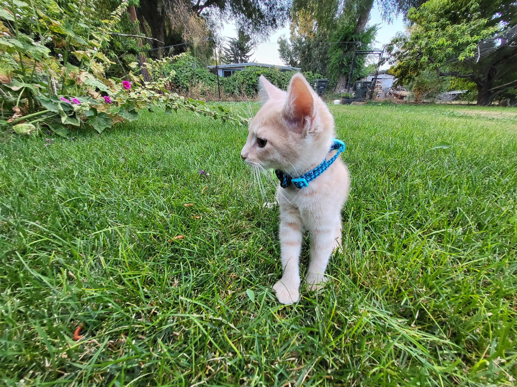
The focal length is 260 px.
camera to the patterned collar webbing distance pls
28.8 centimetres.
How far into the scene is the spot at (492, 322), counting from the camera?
21.6 centimetres.
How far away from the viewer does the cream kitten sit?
28.2 centimetres.
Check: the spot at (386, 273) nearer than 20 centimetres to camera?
No.
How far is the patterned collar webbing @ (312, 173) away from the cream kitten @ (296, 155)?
2.7 centimetres.
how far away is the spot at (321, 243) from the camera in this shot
28.2 centimetres.
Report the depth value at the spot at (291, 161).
28.7 centimetres.
